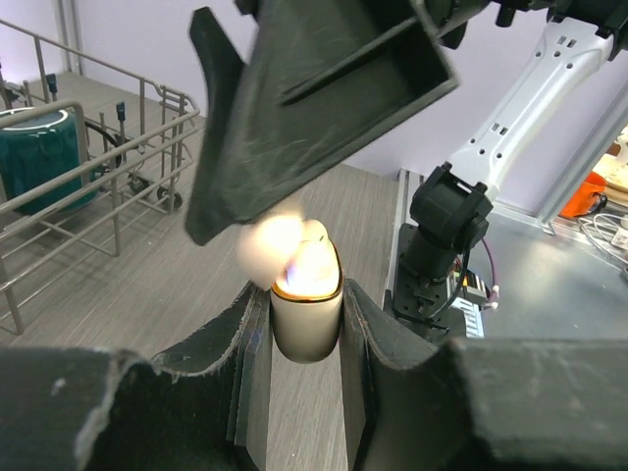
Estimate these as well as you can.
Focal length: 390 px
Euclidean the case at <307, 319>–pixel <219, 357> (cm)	4.6
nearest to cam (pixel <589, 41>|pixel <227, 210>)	pixel <227, 210>
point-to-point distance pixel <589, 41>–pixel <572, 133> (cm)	34.0
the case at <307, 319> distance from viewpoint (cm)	11.4
